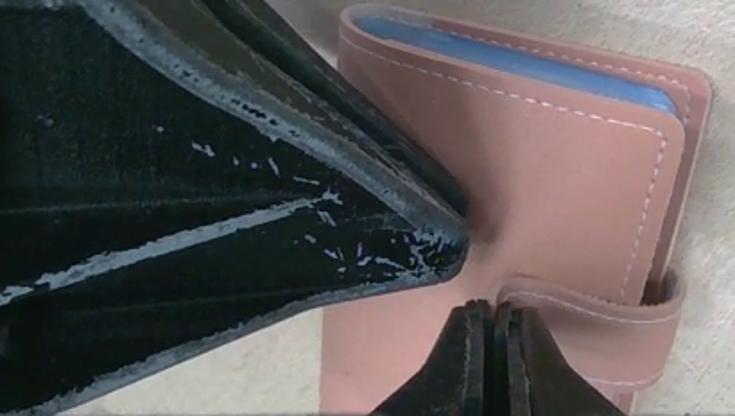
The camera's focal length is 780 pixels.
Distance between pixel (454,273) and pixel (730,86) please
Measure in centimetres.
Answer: 6.4 cm
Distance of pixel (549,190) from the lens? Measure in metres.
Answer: 0.141 m
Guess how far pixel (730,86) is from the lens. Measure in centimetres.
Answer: 14.0 cm
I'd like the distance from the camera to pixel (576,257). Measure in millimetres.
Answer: 145 mm
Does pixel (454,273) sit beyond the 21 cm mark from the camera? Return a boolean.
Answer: false
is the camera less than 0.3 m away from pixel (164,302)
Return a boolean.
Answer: true
